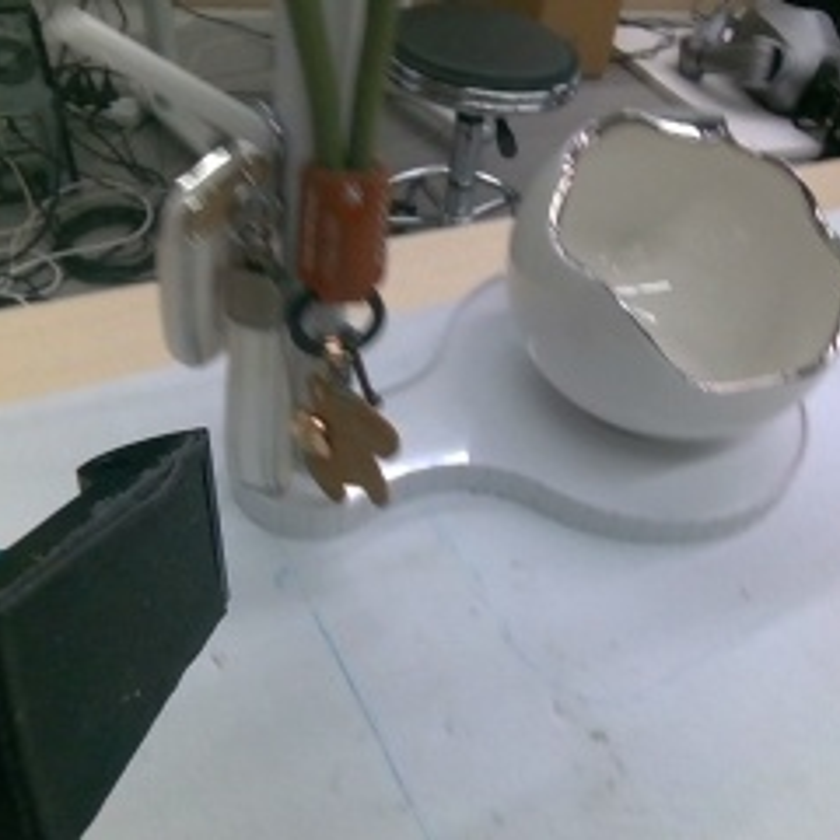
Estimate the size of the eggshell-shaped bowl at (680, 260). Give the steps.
Physical size ≈ 12.3 cm
Edges: (555, 159), (795, 400)
Size in pixels = √((795 - 555)² + (400 - 159)²) = 340 px
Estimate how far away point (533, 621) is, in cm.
26.4
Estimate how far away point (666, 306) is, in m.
0.34
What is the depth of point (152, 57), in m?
0.17
